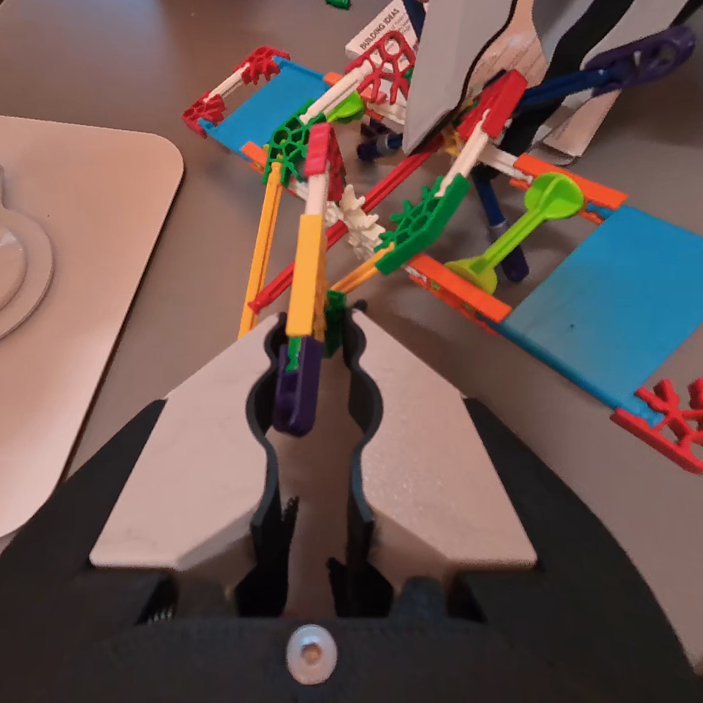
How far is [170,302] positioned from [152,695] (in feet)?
0.61

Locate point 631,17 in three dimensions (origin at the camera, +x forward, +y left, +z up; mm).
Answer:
(141, -84, 102)

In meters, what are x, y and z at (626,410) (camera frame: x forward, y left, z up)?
(0.117, -0.070, -0.016)

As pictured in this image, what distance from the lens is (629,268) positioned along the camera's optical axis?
134mm

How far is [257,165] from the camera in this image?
186 millimetres

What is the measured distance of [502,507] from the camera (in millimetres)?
73

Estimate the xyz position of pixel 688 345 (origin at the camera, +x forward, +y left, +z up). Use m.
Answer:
(0.210, -0.153, 0.002)

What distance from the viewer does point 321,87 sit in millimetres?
196

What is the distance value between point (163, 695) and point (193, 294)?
0.19m

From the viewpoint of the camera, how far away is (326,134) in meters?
0.14

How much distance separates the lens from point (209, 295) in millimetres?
208

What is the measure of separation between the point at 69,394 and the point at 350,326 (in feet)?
0.47

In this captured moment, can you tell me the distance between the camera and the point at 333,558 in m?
0.17

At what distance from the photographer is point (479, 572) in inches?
2.49

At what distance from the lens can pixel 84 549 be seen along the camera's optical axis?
0.06 meters

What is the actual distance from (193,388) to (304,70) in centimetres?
18.0
